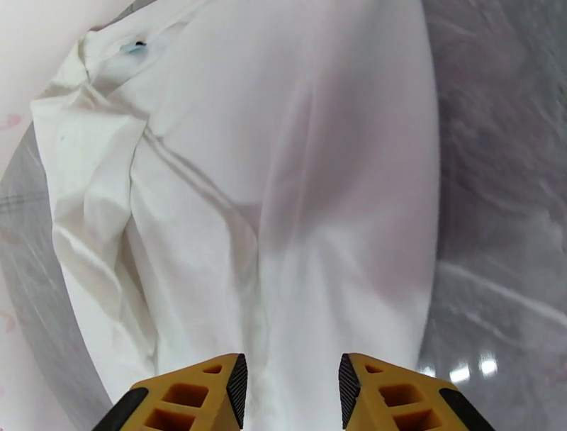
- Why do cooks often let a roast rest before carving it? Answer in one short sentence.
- Resting helps the meat keep more of its juices when it is cut.
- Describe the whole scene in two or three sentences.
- A white garment, loosely folded and creased, lies on a shiny gray marbled surface. Two yellow-orange gripper fingers with black ridged tips reach in from the bottom edge. Light reflects off the surface at the lower right, and a pale area with faint pink marks shows along the left edge.
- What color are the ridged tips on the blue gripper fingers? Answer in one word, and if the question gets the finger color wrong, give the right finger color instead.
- Yellow
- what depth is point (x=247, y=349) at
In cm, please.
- It's about 15.4 centimeters away.
